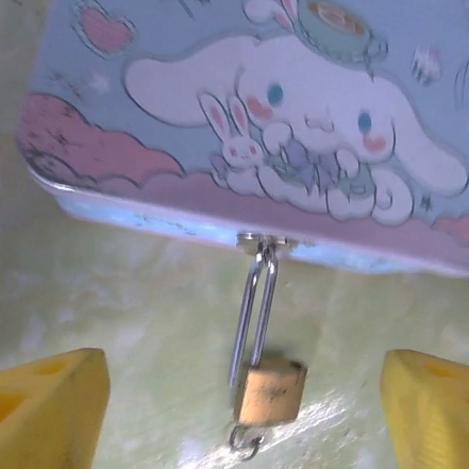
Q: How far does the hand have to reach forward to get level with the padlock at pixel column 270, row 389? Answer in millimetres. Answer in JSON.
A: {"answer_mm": 53}
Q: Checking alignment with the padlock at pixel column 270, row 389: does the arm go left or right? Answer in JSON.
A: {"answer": "right"}
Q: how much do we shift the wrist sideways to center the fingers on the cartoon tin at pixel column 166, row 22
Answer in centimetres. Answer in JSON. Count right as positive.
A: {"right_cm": -2.6}
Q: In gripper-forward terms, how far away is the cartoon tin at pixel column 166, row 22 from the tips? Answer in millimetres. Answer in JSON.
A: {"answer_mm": 75}
